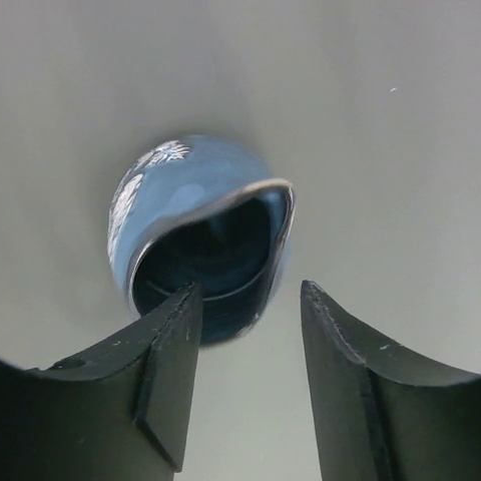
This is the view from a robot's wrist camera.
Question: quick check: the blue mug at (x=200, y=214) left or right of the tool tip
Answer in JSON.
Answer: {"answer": "left"}

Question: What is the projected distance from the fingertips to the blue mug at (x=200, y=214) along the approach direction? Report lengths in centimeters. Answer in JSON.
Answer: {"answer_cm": 2.4}

